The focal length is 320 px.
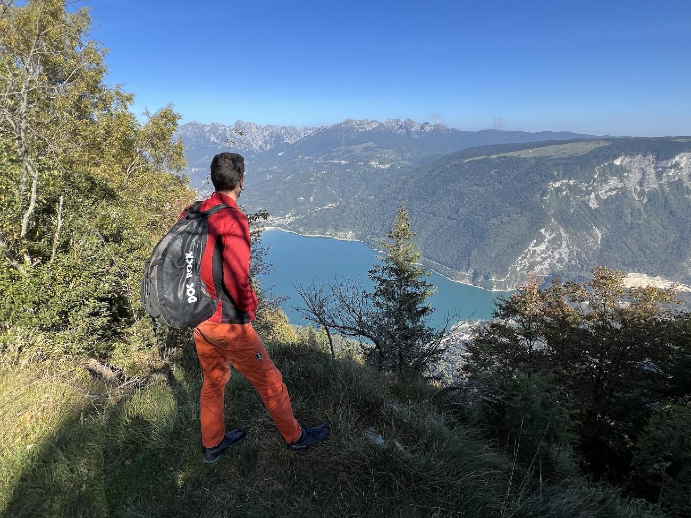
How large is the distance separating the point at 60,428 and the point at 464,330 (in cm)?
882

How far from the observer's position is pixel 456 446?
2.62 m

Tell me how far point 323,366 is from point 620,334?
570 inches

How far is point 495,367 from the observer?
34.1 ft

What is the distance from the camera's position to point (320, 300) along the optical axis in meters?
6.59

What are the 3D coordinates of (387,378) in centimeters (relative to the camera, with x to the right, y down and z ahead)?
(54, 155, 412)

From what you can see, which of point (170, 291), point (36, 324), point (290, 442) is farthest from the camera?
point (36, 324)

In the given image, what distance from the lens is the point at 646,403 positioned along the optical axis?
11.4 m

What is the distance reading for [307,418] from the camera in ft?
9.83

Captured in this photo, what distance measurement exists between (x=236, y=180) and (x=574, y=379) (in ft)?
52.4

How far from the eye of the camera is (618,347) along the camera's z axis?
12.6 m

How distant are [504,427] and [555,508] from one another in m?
1.80

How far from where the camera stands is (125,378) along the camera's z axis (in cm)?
369

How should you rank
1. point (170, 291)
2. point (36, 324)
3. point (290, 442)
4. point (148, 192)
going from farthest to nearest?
1. point (148, 192)
2. point (36, 324)
3. point (290, 442)
4. point (170, 291)

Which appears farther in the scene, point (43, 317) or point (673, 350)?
point (673, 350)

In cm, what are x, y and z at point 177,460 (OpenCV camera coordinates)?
(-130, 157, 246)

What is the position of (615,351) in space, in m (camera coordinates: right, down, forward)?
(10.67, 3.65, 12.50)

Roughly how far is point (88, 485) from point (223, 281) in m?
1.74

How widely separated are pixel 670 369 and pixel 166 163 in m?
22.4

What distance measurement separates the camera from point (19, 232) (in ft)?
17.0

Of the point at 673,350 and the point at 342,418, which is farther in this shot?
the point at 673,350

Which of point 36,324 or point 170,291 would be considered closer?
point 170,291

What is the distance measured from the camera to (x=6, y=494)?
2.14 metres
